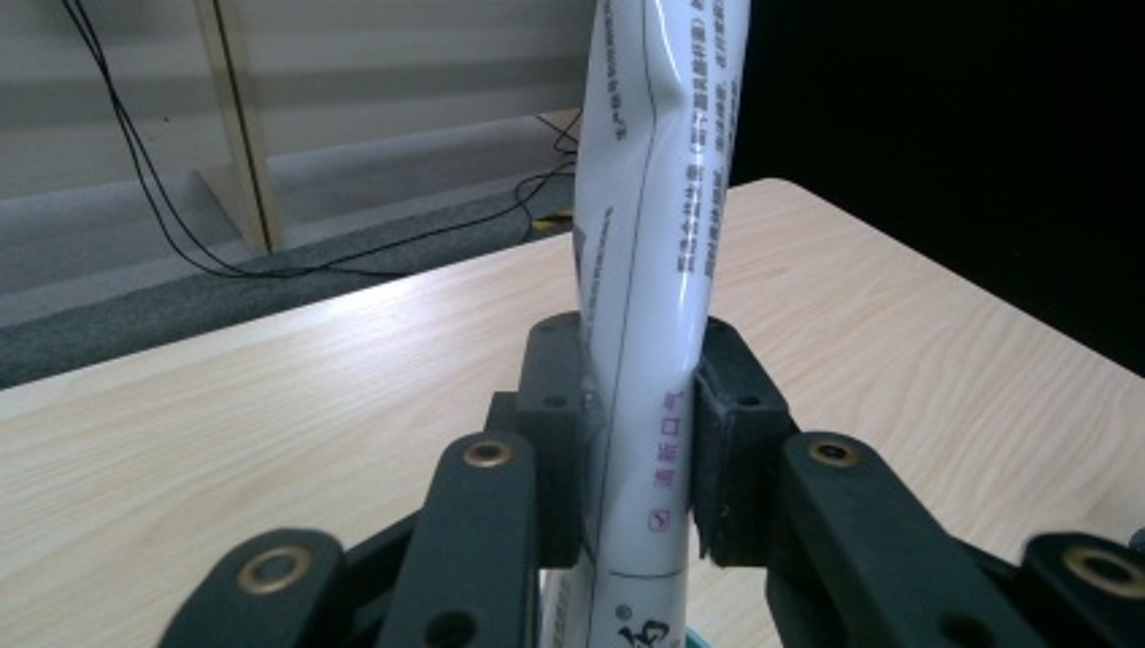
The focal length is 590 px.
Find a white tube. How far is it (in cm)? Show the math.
Location: (665, 60)
Edges: (583, 317), (704, 329)
Apparent span = sqrt((704 - 583)^2 + (329 - 317)^2) = 122 px
True span ≈ 1.8 cm
Distance from the camera = focal length * true span / apparent span = 590 * 1.8 / 122 = 8.7 cm
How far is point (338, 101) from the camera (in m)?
1.308
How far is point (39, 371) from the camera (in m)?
1.068
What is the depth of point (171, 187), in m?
1.563
